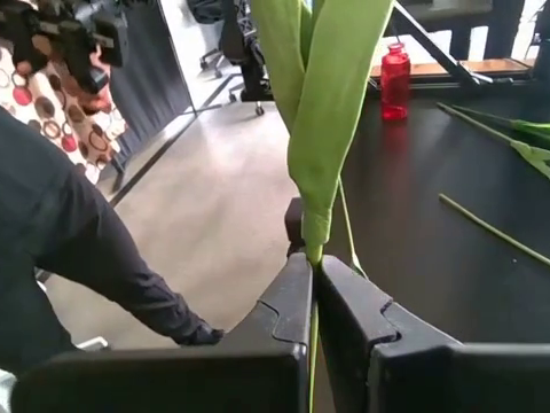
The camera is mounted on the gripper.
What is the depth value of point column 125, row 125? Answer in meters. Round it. Approximately 2.4 m.
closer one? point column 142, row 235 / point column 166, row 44 Point column 142, row 235.
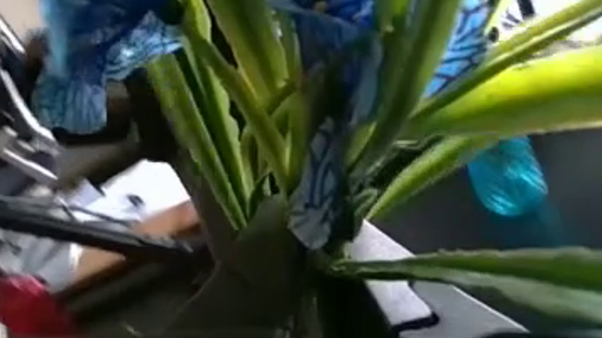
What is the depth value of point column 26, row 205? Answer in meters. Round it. Approximately 0.6 m.
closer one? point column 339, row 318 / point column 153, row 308 Point column 339, row 318.
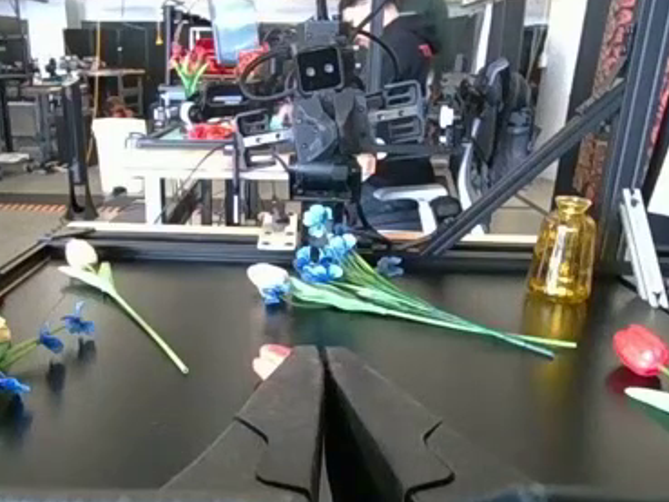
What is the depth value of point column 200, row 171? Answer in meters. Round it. Approximately 1.8 m.
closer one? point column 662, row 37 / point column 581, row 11 Point column 662, row 37.
